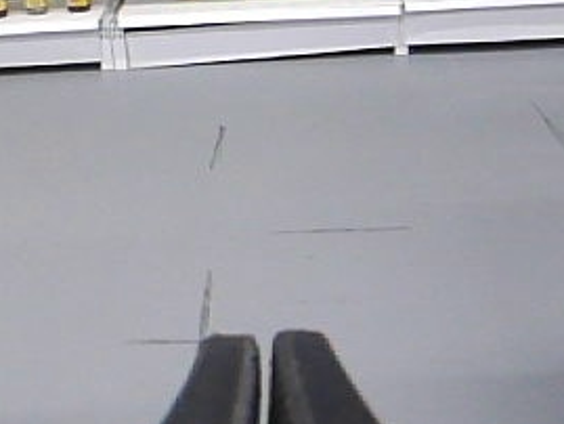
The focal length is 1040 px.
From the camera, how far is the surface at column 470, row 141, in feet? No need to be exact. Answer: 8
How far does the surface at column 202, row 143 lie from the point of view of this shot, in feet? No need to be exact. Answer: 9
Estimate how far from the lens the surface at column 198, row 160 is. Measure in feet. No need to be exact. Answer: 8
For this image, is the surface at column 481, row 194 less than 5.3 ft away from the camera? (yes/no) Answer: No
